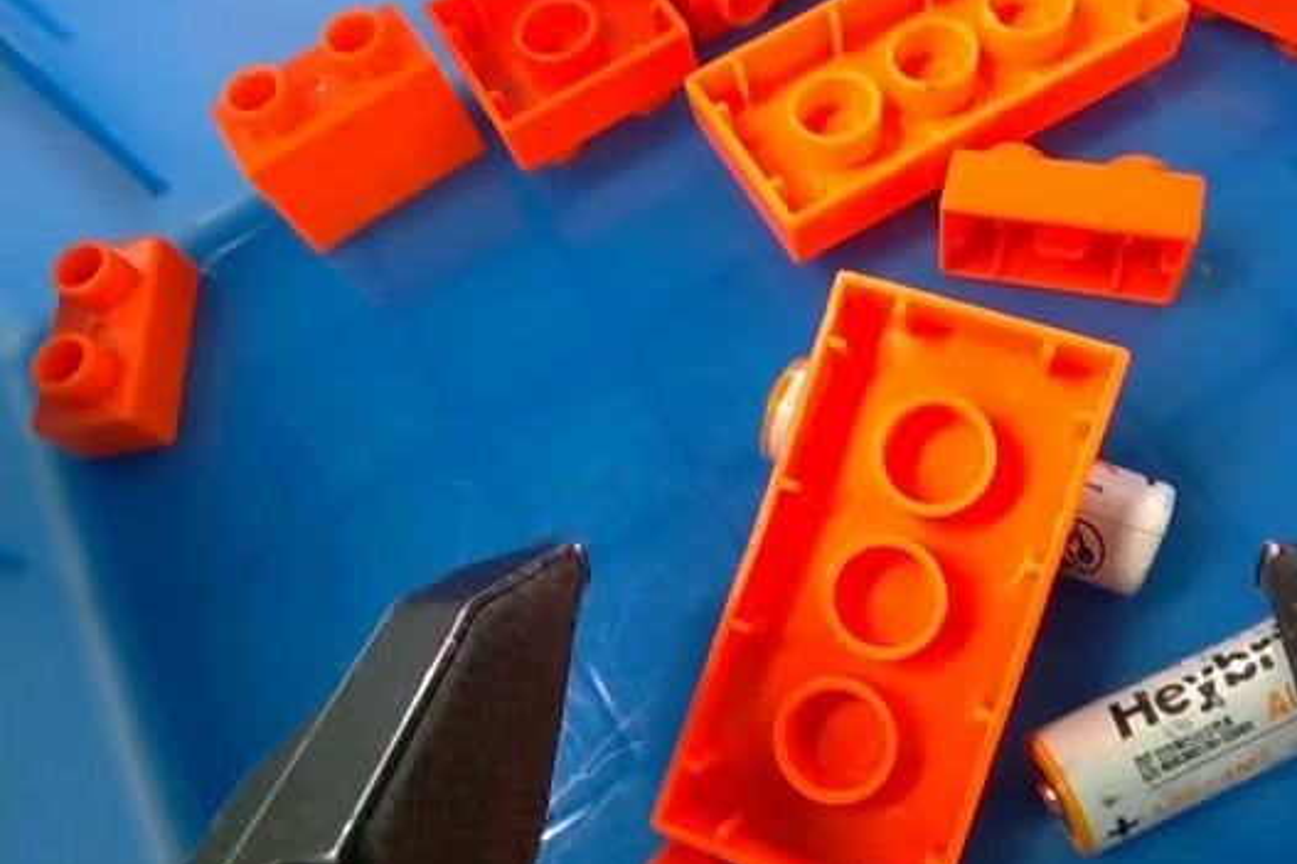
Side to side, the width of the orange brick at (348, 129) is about 3.4 cm.
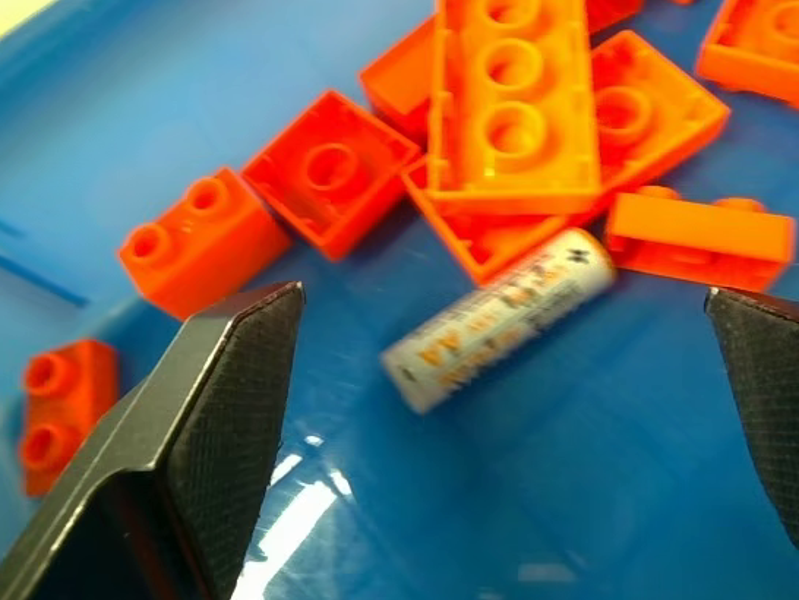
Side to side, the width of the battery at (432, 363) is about 1.4 cm.
